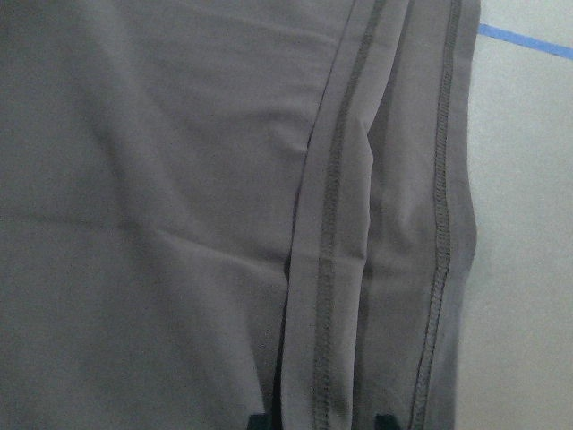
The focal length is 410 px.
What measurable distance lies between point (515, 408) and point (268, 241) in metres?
0.138

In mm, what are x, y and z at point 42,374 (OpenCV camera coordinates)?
(-103, 67, 173)

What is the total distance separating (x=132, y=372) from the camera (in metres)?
0.173

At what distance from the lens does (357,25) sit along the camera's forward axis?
0.898 ft

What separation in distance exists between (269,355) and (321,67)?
172mm

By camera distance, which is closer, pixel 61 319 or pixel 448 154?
pixel 61 319

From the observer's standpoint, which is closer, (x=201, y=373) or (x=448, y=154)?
(x=201, y=373)

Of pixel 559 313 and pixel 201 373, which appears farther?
pixel 559 313

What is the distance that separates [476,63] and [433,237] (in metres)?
0.133

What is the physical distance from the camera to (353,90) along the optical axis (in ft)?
0.823

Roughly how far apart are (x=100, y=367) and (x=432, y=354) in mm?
149

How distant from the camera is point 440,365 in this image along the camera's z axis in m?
0.192

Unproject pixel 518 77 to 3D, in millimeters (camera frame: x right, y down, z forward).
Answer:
(151, -89, 270)

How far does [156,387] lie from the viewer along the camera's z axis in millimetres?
171

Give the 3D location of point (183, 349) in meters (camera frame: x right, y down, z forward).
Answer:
(-0.044, 0.058, 0.178)

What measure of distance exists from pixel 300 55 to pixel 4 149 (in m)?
0.173

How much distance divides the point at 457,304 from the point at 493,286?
0.023 meters

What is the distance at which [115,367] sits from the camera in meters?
0.177

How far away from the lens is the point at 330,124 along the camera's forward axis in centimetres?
23.9

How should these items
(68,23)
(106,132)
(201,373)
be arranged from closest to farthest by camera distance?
(201,373)
(106,132)
(68,23)

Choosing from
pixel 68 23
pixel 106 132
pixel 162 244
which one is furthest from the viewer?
pixel 68 23

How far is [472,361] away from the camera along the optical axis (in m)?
0.195

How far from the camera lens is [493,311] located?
0.676 feet
